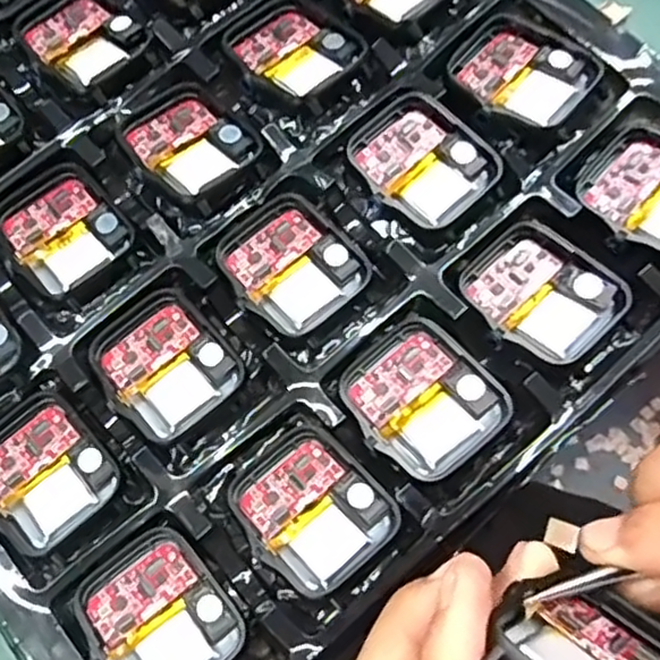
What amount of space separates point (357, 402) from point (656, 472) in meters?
0.077

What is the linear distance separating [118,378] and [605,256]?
6.03 inches

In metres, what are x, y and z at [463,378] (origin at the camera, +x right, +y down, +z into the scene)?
(0.036, 0.015, 0.214)

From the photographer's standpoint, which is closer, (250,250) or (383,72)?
(250,250)

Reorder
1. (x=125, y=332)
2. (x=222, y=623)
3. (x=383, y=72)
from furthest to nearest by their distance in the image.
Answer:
(x=383, y=72), (x=125, y=332), (x=222, y=623)

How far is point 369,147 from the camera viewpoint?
0.779 ft

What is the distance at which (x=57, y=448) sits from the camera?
8.01 inches

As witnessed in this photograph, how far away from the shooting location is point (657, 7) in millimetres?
294

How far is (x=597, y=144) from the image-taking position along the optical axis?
0.254m

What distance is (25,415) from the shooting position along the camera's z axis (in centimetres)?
20.6

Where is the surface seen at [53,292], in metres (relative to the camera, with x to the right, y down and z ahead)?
(-0.089, -0.012, 0.217)

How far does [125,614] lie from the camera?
0.615 feet

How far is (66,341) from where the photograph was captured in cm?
21.1

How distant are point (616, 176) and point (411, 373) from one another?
0.094 metres

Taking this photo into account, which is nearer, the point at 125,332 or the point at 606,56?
the point at 125,332

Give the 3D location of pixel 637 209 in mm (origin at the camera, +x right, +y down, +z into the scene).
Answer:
(92, -36, 240)

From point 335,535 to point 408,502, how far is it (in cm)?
2.3

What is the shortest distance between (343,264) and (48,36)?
132mm

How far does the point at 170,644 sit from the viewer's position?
0.186 meters

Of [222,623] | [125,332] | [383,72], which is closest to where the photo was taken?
[222,623]

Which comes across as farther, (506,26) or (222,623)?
(506,26)

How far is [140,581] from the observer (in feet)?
0.630

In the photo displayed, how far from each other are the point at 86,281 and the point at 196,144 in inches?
2.34
